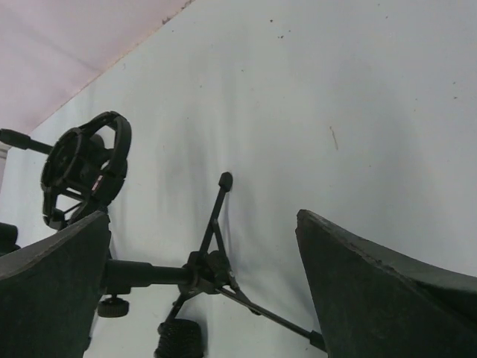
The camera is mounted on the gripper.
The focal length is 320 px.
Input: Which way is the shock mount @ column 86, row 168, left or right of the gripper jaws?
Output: left
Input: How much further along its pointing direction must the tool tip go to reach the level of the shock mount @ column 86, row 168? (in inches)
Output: 2.5
